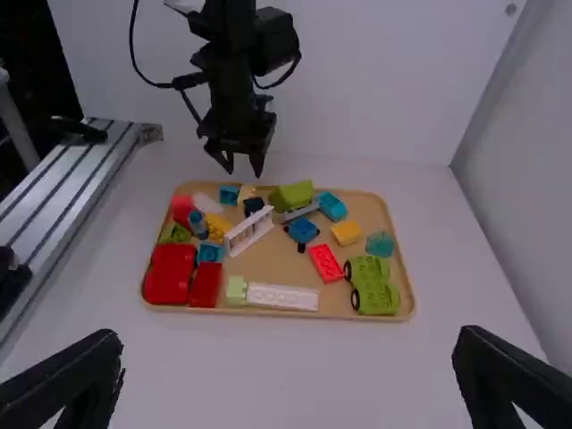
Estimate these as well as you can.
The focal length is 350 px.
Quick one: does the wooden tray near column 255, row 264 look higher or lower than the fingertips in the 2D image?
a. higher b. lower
a.

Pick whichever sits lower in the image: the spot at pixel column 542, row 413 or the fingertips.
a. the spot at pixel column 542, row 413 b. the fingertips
a.

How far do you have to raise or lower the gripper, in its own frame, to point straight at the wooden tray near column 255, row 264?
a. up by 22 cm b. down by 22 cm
b.

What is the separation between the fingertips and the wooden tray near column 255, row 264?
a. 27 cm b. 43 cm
b.

